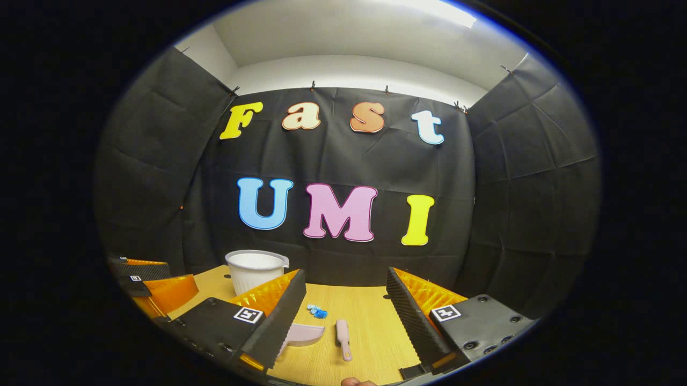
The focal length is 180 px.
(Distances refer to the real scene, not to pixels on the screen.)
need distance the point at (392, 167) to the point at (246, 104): about 1009 mm
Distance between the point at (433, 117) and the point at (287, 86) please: about 964 mm
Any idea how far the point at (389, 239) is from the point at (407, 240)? about 96 mm
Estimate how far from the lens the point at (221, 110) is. about 746 mm
